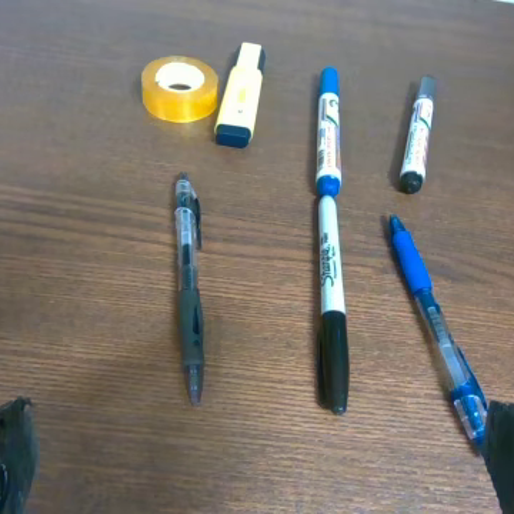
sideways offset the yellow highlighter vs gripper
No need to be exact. Left 0.02 metres.
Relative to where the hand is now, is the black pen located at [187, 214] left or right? Left.
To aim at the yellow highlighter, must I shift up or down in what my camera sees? Up.
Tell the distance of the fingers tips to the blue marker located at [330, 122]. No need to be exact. 0.27 metres.
